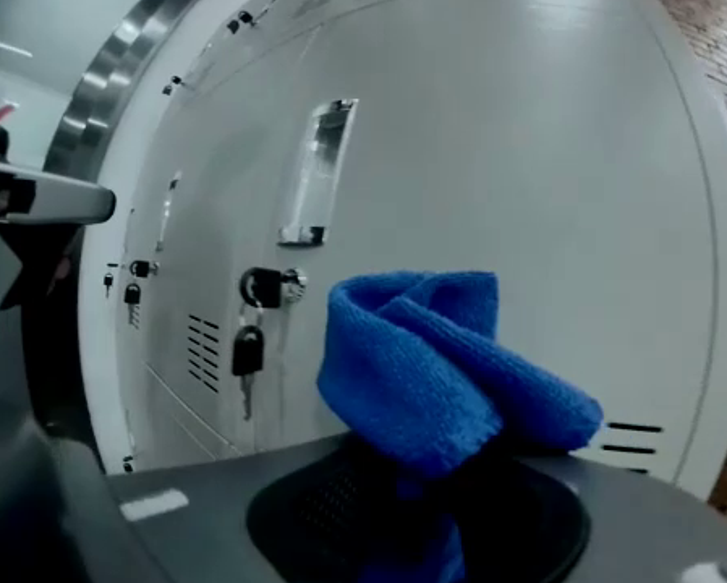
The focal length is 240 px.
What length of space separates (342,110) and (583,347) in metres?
0.199

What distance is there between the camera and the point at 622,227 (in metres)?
0.066

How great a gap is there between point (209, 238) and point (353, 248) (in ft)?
0.549

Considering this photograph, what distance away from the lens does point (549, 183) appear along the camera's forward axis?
0.085m

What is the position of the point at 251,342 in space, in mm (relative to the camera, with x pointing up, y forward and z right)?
(-28, 137, -64)

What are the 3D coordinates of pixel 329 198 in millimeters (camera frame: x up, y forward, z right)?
(56, 147, -22)

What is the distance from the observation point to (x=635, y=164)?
6.2cm

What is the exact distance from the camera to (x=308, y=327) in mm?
146

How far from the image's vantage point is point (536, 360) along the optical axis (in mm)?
82

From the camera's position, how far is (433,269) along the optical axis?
0.359 feet

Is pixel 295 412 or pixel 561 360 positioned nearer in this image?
pixel 561 360

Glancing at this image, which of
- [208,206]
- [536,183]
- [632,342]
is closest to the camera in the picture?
[632,342]

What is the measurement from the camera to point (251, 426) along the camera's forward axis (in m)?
0.172

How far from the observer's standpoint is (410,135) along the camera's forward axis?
0.124 meters

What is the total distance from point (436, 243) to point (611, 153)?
0.321 feet

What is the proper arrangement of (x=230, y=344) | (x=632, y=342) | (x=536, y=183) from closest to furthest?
(x=632, y=342)
(x=536, y=183)
(x=230, y=344)

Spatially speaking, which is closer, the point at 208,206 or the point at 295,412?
the point at 295,412

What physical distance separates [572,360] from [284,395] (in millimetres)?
163

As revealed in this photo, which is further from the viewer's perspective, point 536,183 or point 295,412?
point 295,412

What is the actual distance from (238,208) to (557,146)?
8.85 inches

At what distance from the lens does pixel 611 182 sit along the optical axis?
2.72 inches

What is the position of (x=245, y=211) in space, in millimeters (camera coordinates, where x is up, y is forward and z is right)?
(64, 193, -96)

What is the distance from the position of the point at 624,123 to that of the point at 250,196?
25.0cm
